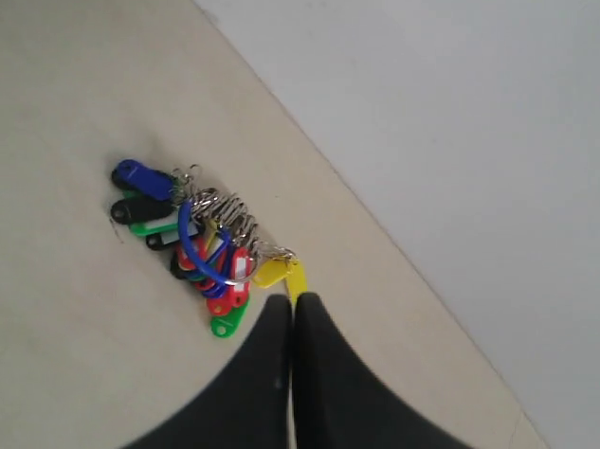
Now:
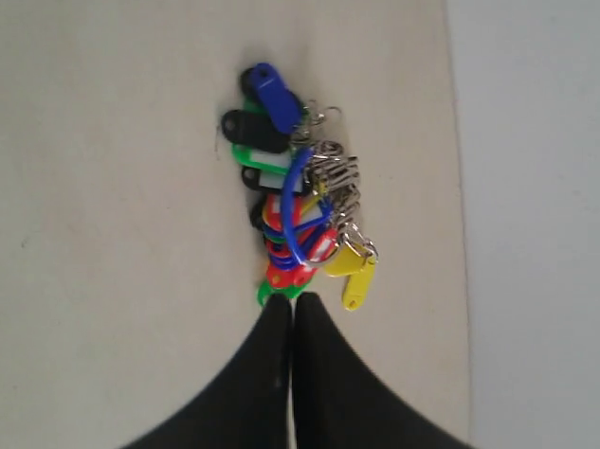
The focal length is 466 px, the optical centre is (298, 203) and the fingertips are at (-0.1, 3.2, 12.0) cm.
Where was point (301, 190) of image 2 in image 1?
[197, 231]
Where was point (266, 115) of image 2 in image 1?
[144, 194]
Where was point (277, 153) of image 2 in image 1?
[166, 216]
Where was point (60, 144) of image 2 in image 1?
out of view
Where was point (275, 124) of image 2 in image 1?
[154, 197]
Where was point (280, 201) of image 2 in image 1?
[183, 247]
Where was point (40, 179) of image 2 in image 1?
out of view
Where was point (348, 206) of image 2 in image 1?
[248, 230]
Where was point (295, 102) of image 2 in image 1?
[162, 176]
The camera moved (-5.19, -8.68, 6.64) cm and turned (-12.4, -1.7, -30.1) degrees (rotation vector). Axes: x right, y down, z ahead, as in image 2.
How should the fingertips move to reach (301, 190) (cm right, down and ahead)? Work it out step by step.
Same point in image 1: (197, 231)
Lens distortion: small
With the camera's turn undone = (197, 231) rotated by (12.4, 1.7, 30.1) degrees = (235, 82)
Disparity in y = 82 - 190 = -108 px
Pixels from centre = 82 - 203 = -121 px
Depth = (focal length * move down - pixels from centre * move ahead) / disparity = (466 * (-8.68) - (-121) * 6.64) / (-108) = (-4044.88 - (-803.44)) / (-108) = -3241.44 / (-108) = 30.0 cm
Right of the camera = (x - centre x) * depth / focal length = (301 - 298) * 30.0 / 466 = 0.2 cm
Down from the camera = (y - centre y) * depth / focal length = (190 - 203) * 30.0 / 466 = -0.8 cm
Offset = (right, down, depth) - fingertips = (0.2, -0.8, 30.0) - (-0.1, 3.2, 12.0) = (0.3, -4.0, 18.0) cm
Between the fingers? no
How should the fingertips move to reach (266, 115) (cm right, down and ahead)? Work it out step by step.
Same point in image 1: (144, 194)
Lens distortion: small
With the camera's turn undone = (144, 194) rotated by (12.4, 1.7, 30.1) degrees = (205, 20)
Disparity in y = 20 - 115 = -95 px
Pixels from centre = 20 - 203 = -183 px
Depth = (focal length * move down - pixels from centre * move ahead) / disparity = (466 * (-8.68) - (-183) * 6.64) / (-95) = (-4044.88 - (-1215.12)) / (-95) = -2829.76 / (-95) = 29.8 cm
Right of the camera = (x - centre x) * depth / focal length = (266 - 298) * 29.8 / 466 = -2.0 cm
Down from the camera = (y - centre y) * depth / focal length = (115 - 203) * 29.8 / 466 = -5.6 cm
Offset = (right, down, depth) - fingertips = (-2.0, -5.6, 29.8) - (-0.1, 3.2, 12.0) = (-1.9, -8.8, 17.8) cm
Between the fingers? no
